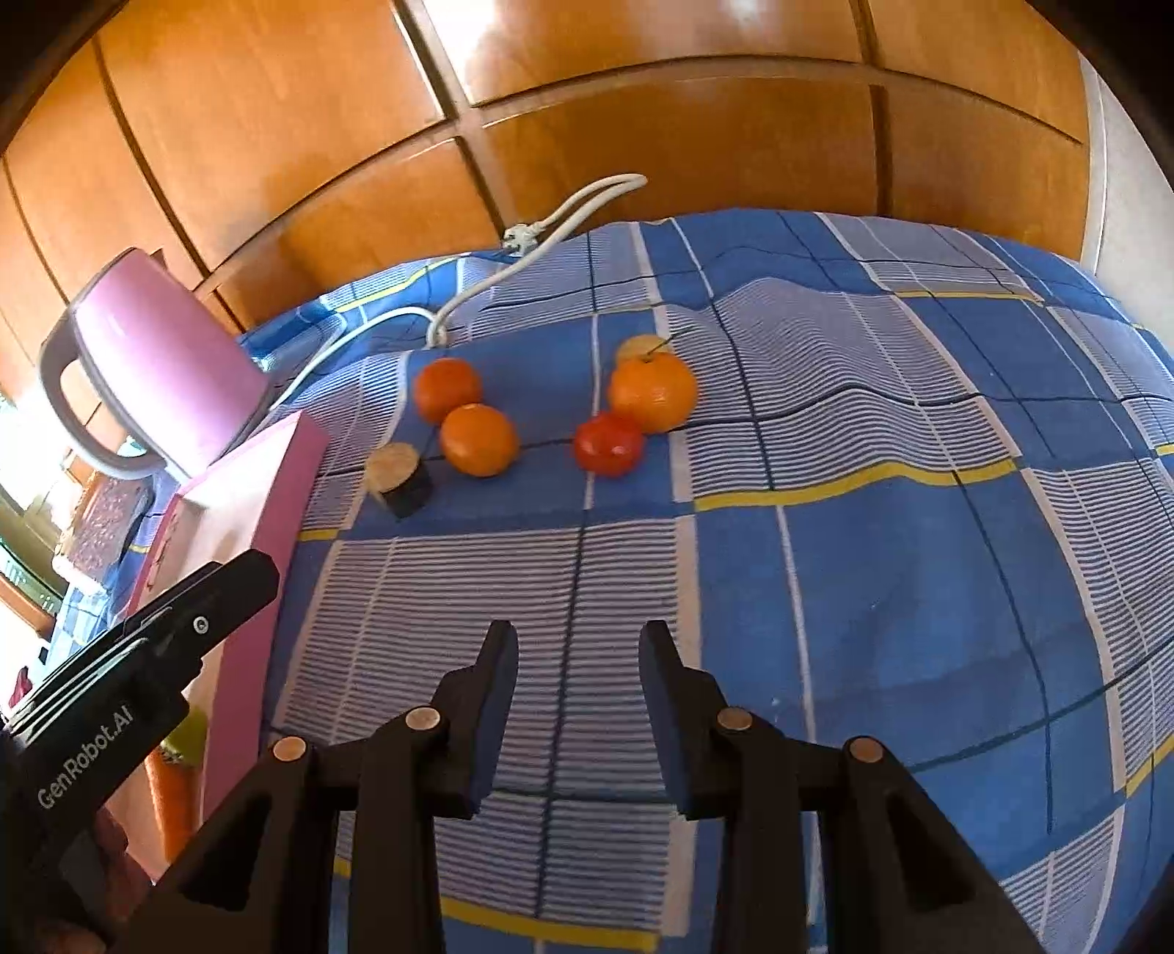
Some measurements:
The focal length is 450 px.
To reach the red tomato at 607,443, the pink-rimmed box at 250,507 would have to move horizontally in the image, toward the right.
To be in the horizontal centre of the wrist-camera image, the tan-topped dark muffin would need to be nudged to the right.
